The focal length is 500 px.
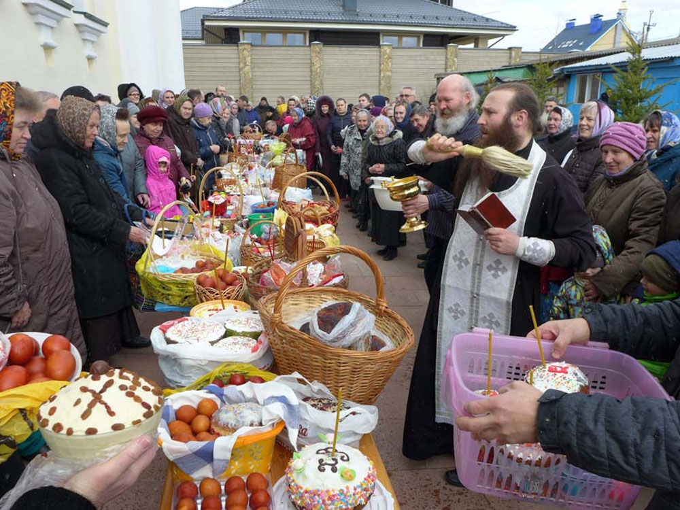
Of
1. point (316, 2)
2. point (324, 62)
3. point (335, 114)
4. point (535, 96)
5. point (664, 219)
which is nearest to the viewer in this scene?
point (535, 96)

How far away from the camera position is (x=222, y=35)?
115 ft

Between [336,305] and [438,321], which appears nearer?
[336,305]

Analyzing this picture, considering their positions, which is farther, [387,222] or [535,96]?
[387,222]

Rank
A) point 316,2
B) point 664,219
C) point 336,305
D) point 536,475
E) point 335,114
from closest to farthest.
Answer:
1. point 536,475
2. point 336,305
3. point 664,219
4. point 335,114
5. point 316,2

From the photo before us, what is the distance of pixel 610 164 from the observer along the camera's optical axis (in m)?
3.37

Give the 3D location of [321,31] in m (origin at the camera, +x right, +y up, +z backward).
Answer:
(-1.08, 13.38, -29.75)

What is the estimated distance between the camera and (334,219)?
13.6ft

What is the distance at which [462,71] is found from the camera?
2727 cm

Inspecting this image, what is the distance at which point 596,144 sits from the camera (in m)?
4.70

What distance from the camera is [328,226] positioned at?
3.81 m

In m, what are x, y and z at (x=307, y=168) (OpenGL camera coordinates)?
(-0.72, 1.92, -11.09)

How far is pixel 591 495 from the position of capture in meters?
1.31

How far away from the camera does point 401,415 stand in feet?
10.6

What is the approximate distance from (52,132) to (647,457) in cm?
329

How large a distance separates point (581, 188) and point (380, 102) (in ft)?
26.4

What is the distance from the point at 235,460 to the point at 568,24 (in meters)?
52.2

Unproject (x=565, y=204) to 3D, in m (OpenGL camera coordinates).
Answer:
(1.03, 0.23, -2.27)

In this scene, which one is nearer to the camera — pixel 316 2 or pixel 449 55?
pixel 449 55

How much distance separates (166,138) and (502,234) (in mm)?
4597

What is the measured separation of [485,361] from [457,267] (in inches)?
33.2

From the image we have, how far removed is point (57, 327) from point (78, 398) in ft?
6.21

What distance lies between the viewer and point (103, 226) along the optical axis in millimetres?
3121
